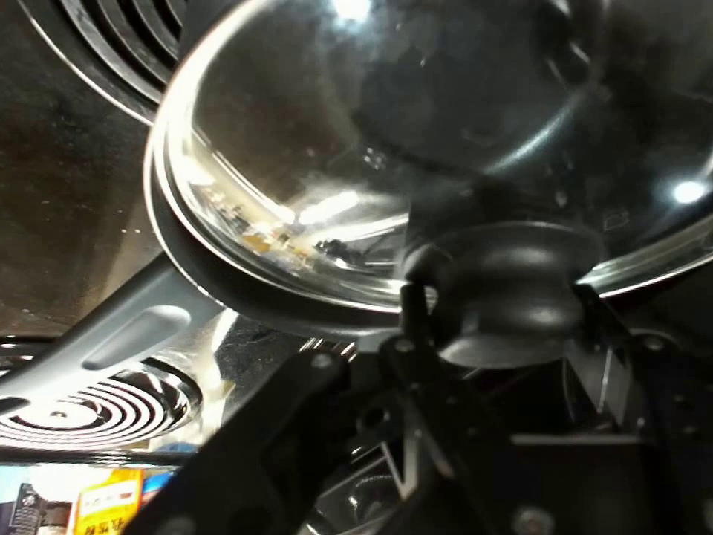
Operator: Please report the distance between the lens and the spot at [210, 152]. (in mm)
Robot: That's 152 millimeters.
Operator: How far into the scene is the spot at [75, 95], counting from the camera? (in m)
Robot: About 0.251 meters from the camera.
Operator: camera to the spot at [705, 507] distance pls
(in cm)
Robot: Around 6.8 centimeters.
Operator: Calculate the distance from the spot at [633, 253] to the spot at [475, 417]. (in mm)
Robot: They're about 121 millimeters apart.
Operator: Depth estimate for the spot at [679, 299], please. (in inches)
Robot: Estimated at 7.7 inches.
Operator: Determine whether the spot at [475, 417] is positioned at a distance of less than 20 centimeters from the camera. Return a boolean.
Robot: true
